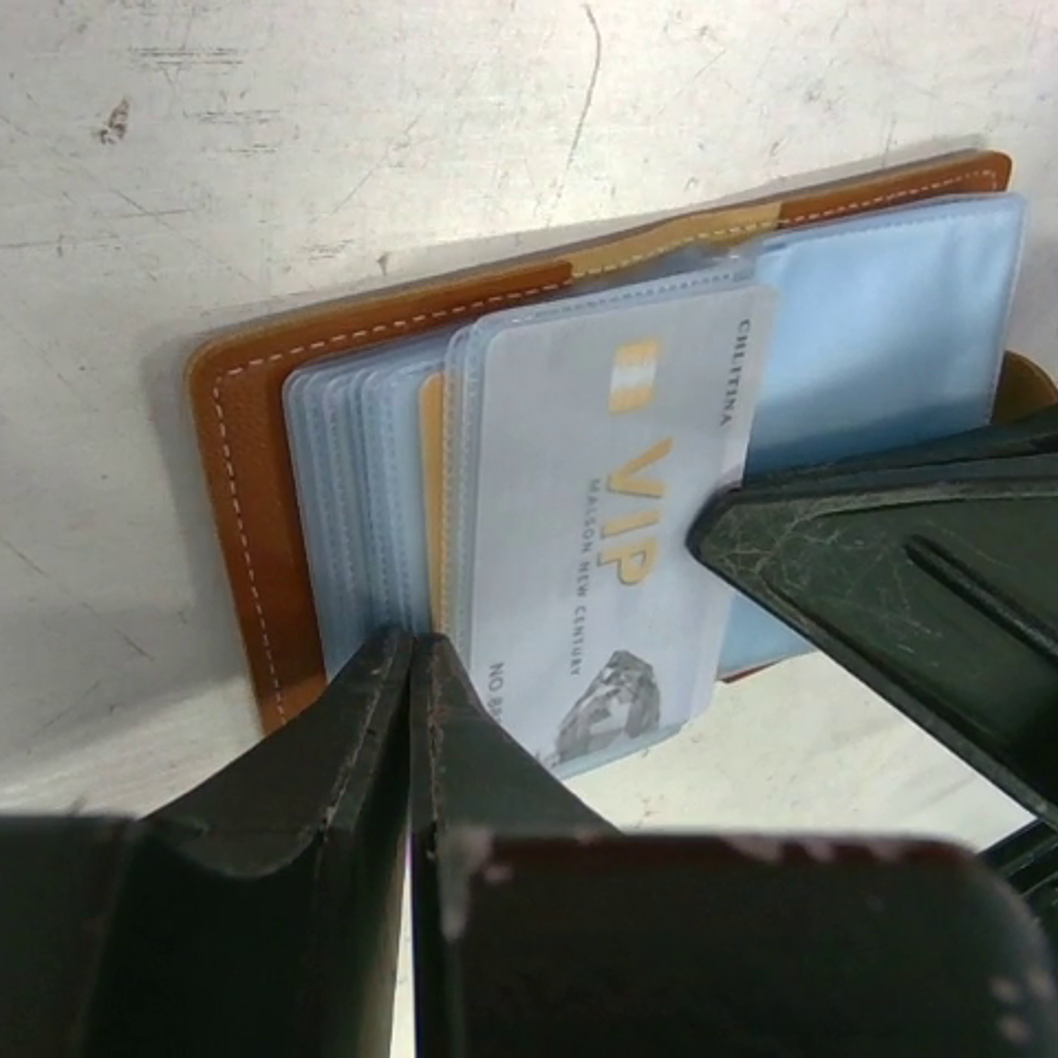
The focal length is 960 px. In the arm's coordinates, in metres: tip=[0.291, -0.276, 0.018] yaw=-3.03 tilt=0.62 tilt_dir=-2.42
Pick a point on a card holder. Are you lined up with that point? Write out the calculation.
Card holder: at (243, 364)
Where the gripper would land if lowered vertically: (372, 607)
Error right in the picture: about -0.019 m
Error up in the picture: about 0.047 m
Picture right, in the arm's axes = (cos(yaw), sin(yaw)) = (cos(-3.03), sin(-3.03)) = (-0.994, -0.111)
Picture up, in the arm's axes = (-sin(yaw), cos(yaw)) = (0.111, -0.994)
Move = error right * picture right + error up * picture up = -0.019 * (-0.994, -0.111) + 0.047 * (0.111, -0.994) = (0.024, -0.045) m
New position = tip + move = (0.291, -0.276) + (0.024, -0.045) = (0.315, -0.321) m
Length of the move = sqrt(0.024^2 + (-0.045)^2) = 0.051 m
Lined up (within 0.02 m)? 0.051 >= 0.02, so no
